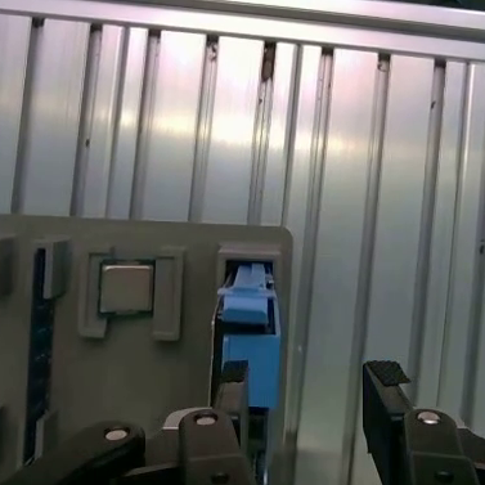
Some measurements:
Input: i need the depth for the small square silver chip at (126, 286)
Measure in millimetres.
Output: 326mm from the camera.
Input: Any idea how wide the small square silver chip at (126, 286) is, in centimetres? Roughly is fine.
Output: I'd put it at 3cm.
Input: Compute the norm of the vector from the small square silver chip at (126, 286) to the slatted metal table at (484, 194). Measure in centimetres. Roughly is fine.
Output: I'd say 25cm.
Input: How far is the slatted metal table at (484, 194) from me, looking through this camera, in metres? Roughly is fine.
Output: Somewhere near 0.36m.
